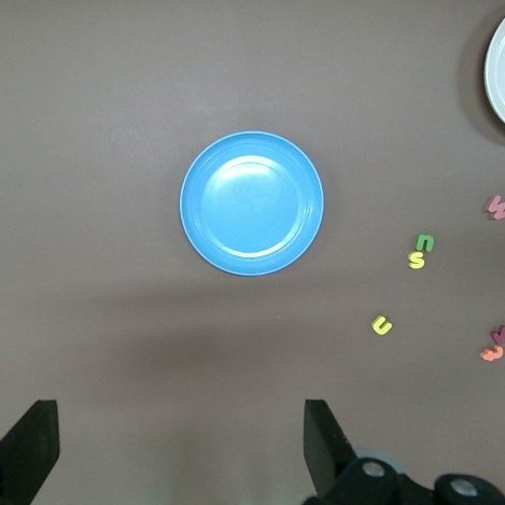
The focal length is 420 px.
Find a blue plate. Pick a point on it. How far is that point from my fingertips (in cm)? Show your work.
Where the fingertips would meet: pixel (182, 409), depth ≈ 16.4 cm
Blue plate: pixel (252, 190), depth ≈ 58.9 cm
Forward = object depth − fingertip depth = 58.9 − 16.4 = 42.5 cm
Right of the fingertips ≈ 7.2 cm
Down from the fingertips ≈ -14.9 cm
Total distance = √(forward² + right² + down²) = √(42.5² + 7.2² + (-14.9)²) = 45.6 cm
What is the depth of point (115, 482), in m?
0.663
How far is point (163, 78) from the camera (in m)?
0.570
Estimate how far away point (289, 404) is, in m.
0.645
